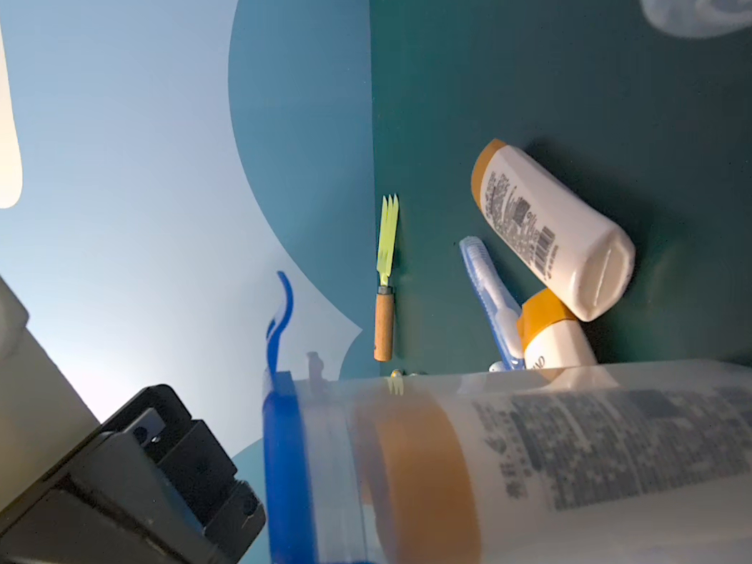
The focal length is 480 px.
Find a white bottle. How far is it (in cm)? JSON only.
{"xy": [574, 248], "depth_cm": 18.9}
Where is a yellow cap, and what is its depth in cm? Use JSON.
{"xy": [492, 146], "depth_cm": 25.8}
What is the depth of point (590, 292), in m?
0.193
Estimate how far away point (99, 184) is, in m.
0.685
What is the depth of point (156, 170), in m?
0.687
